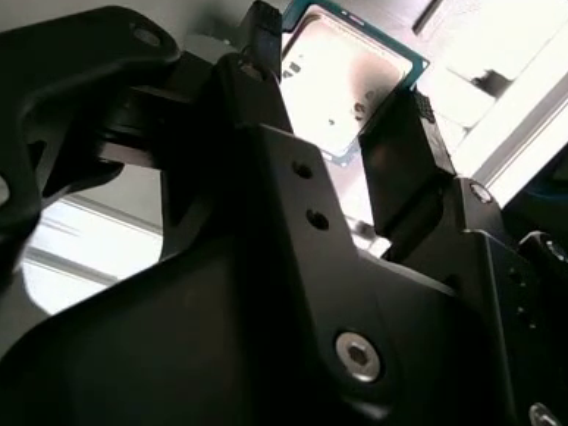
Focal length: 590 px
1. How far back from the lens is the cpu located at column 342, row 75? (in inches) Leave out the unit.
5.9
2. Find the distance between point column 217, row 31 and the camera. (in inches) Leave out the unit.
7.2
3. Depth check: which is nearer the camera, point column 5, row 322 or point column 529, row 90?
point column 5, row 322
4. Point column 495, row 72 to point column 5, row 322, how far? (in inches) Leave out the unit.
7.2
